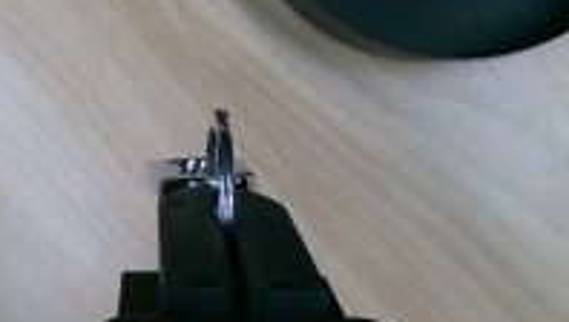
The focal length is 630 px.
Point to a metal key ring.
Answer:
(219, 162)

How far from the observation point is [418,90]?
248 mm

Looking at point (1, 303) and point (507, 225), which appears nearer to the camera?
point (1, 303)

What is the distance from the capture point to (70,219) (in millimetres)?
232

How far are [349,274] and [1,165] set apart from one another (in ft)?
0.466

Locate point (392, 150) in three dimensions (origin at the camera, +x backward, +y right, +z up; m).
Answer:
(-0.249, 0.039, 0.003)

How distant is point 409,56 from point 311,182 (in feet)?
0.188

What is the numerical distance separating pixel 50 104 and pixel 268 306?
0.178 m

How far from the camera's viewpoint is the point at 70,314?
0.235 meters

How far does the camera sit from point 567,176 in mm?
261

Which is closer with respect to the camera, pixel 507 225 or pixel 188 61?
pixel 188 61

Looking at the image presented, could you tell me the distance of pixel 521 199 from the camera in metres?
0.259

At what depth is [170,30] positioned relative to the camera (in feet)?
0.759

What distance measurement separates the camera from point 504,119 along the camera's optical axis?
255 millimetres

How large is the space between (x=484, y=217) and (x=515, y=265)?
0.024 metres

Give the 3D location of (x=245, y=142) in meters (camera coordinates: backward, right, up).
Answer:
(-0.240, -0.015, 0.007)

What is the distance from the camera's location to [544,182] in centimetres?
26.0

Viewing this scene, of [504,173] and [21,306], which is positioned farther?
[504,173]
